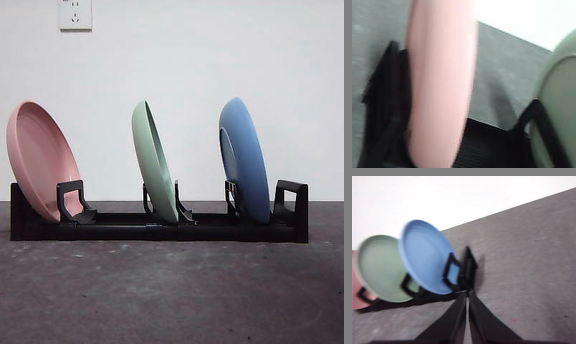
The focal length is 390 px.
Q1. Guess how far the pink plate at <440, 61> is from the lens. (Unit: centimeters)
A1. The depth is 26.4 cm.

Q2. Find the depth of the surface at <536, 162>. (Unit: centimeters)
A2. Looks like 44.2 cm.

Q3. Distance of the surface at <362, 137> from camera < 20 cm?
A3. no

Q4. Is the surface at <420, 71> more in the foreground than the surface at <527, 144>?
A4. yes

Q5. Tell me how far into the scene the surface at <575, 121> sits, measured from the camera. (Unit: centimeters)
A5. 38.7 cm, roughly.

